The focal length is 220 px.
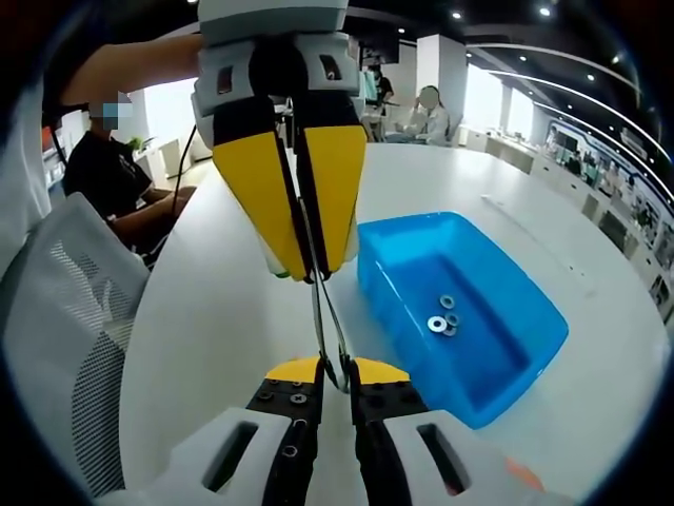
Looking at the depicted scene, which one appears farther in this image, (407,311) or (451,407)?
(407,311)

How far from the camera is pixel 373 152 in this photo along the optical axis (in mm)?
586

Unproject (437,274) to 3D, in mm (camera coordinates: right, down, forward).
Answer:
(99, 16, 210)

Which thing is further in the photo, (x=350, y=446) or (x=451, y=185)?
(x=451, y=185)

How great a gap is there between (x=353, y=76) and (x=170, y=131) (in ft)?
14.783

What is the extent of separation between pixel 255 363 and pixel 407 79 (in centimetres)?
460.2

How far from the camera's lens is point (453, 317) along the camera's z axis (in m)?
0.167

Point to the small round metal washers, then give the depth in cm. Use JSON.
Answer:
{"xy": [437, 322], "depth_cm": 16.4}

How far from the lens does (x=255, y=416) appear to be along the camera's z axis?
0.053 meters

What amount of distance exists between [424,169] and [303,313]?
1.531 ft

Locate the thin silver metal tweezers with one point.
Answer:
(322, 328)

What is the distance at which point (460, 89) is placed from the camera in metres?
2.764

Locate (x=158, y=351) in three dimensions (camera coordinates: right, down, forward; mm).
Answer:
(-158, 81, 134)

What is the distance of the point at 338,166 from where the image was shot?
66mm

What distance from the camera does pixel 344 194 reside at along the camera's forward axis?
0.218 ft

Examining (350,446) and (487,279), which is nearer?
(350,446)

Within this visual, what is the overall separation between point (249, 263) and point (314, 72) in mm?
196

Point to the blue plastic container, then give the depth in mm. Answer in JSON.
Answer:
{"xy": [501, 358], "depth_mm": 134}

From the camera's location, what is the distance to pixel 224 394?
0.119 meters

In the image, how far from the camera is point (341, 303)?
0.615ft
